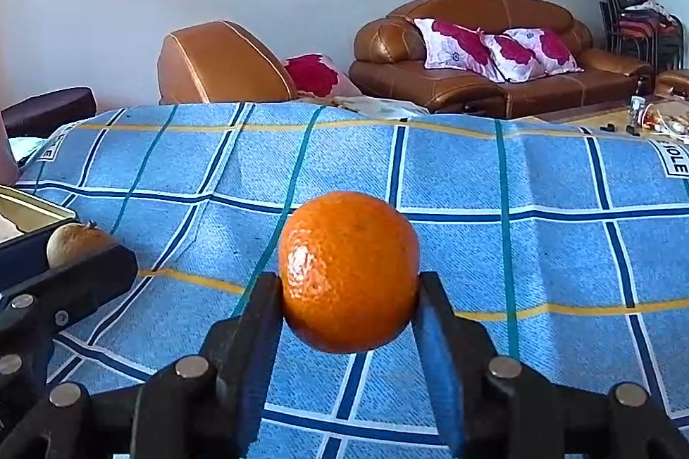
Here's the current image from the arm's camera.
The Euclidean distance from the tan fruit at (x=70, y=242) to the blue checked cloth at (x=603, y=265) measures 283 mm.
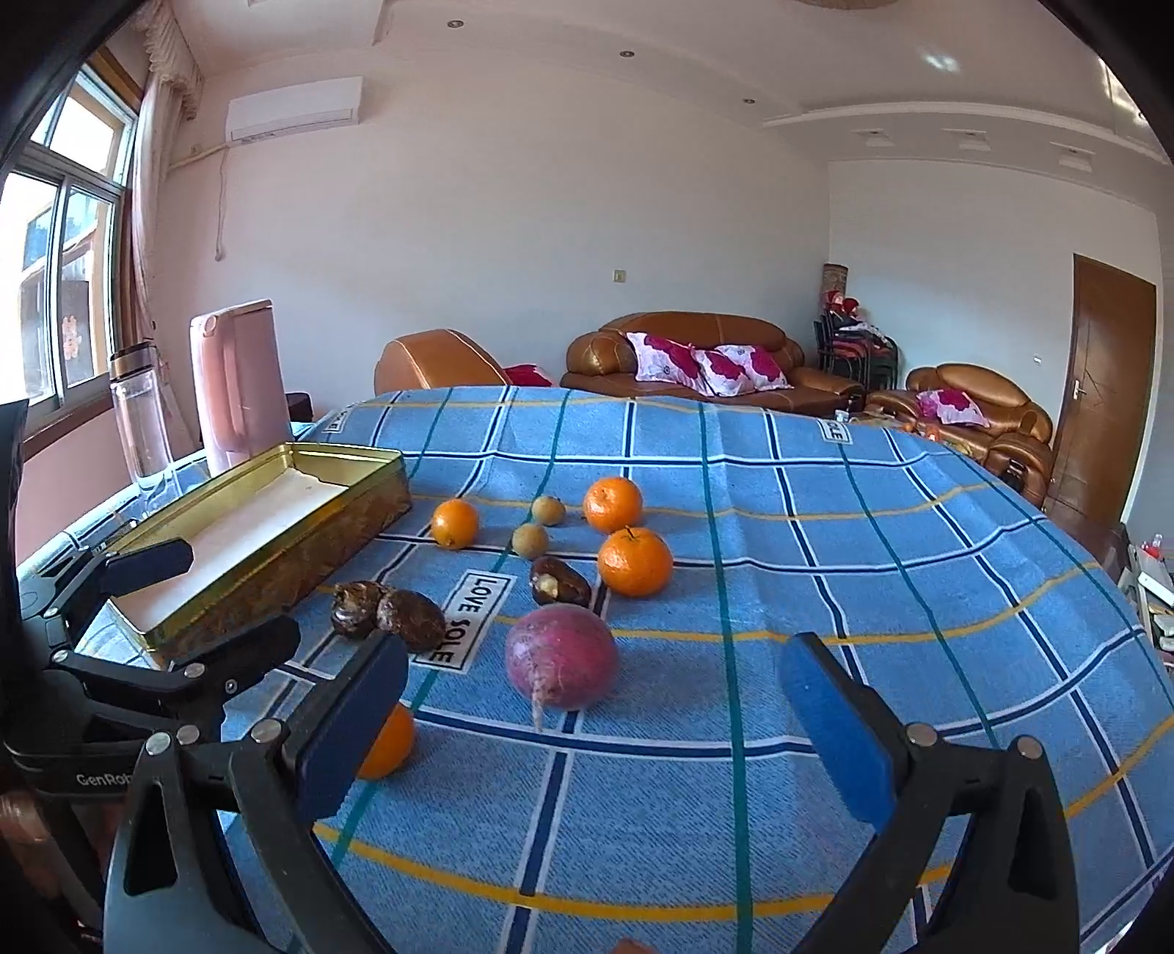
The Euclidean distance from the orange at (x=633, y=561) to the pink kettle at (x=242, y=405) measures 500 mm.
